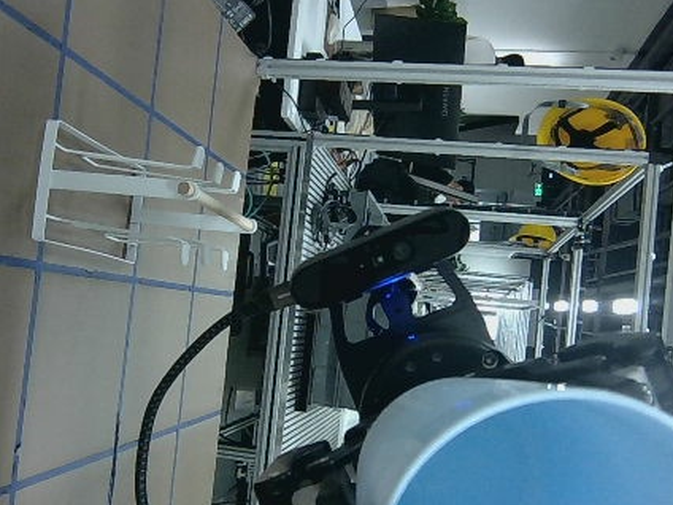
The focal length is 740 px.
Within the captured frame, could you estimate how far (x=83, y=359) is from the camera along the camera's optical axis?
2.940 feet

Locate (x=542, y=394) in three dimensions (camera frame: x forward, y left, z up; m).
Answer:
(0.154, -0.043, -0.030)

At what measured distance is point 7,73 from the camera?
710mm

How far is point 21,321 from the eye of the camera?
0.761 meters

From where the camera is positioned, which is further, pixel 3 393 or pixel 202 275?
pixel 202 275

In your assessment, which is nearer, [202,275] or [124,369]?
[124,369]

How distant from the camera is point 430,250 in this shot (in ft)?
1.075

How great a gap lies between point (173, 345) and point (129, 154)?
0.349 m

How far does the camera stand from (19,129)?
73.6 centimetres

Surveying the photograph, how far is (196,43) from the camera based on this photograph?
118.7 centimetres

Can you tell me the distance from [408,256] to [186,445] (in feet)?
3.446

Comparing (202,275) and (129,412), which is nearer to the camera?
(129,412)

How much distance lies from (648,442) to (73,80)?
0.792 meters

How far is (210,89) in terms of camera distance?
126.0 centimetres

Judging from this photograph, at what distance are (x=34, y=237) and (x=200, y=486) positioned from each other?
0.762 meters

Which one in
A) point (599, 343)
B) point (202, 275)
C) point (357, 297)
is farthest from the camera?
point (202, 275)

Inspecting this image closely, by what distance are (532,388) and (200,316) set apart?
1179 mm

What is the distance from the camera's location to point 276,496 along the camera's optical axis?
0.242 metres

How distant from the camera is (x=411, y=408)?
0.198 m

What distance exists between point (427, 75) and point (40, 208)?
37.81 inches

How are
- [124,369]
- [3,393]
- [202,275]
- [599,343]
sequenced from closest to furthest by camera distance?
[599,343]
[3,393]
[124,369]
[202,275]

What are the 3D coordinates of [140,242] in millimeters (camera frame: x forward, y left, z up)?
(1010, 271, 14)

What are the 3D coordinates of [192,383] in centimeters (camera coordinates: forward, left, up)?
(129.0, 25.5, -23.3)
